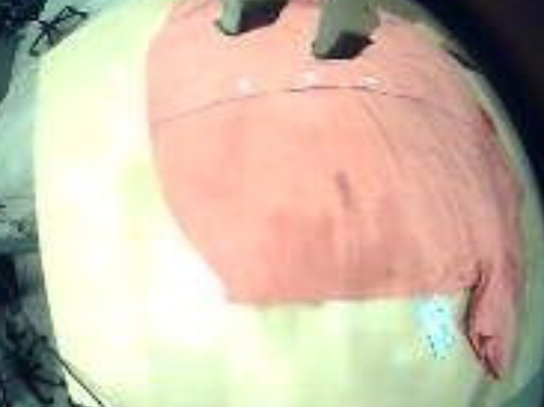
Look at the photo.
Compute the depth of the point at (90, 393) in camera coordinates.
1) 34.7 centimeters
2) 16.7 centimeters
2
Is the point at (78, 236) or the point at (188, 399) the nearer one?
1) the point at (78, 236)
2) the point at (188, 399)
2
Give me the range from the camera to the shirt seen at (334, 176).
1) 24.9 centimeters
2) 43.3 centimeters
1
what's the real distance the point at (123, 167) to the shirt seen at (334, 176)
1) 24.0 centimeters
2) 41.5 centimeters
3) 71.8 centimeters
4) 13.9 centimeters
1
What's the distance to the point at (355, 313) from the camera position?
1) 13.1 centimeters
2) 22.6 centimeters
2
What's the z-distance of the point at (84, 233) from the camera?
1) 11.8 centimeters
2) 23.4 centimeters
2
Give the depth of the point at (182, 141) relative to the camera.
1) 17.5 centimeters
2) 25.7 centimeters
2
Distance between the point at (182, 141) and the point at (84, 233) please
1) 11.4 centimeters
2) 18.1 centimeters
2
